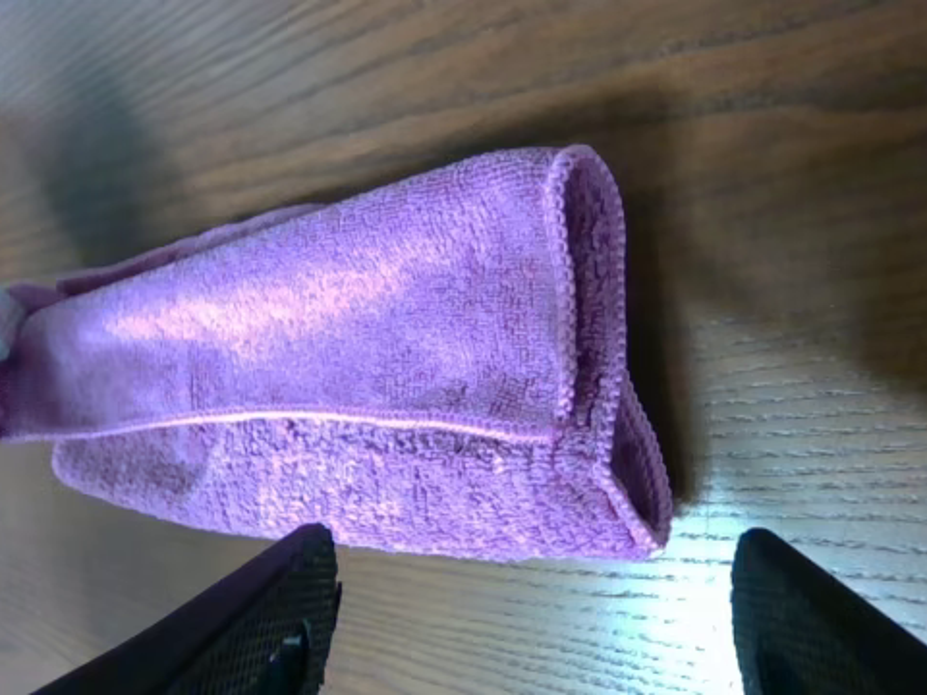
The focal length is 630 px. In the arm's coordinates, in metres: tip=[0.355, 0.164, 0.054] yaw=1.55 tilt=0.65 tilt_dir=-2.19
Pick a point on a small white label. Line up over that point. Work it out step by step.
Small white label: pixel (0, 311)
Going straight down, the gripper lands at: (654, 487)
Error right in the image ~ -0.278 m
Error up in the image ~ 0.035 m
Image right, in the arm's axes = (cos(yaw), sin(yaw)) = (cos(1.55), sin(1.55)) = (0.021, 1.000)
Image up, in the arm's axes = (-sin(yaw), cos(yaw)) = (-1.000, 0.021)
Move = error right * image right + error up * image up = -0.278 * (0.021, 1.000) + 0.035 * (-1.000, 0.021) = (-0.041, -0.277) m
Target = tip + move = (0.355, 0.164) + (-0.041, -0.277) = (0.314, -0.113) m
Distance to move = sqrt((-0.041)**2 + (-0.277)**2) = 0.280 m
Lined up to begin with (within 0.02 m)? 0.280 >= 0.02, so no
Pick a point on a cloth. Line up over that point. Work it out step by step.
Cloth: pixel (338, 367)
Going straight down, the gripper lands at: (654, 487)
Error right in the image ~ -0.093 m
Error up in the image ~ 0.022 m
Image right, in the arm's axes = (cos(yaw), sin(yaw)) = (cos(1.55), sin(1.55)) = (0.021, 1.000)
Image up, in the arm's axes = (-sin(yaw), cos(yaw)) = (-1.000, 0.021)
Move = error right * image right + error up * image up = -0.093 * (0.021, 1.000) + 0.022 * (-1.000, 0.021) = (-0.024, -0.093) m
Target = tip + move = (0.355, 0.164) + (-0.024, -0.093) = (0.331, 0.071) m
Distance to move = sqrt((-0.024)**2 + (-0.093)**2) = 0.096 m
Lined up to begin with (within 0.02 m)? 0.096 >= 0.02, so no
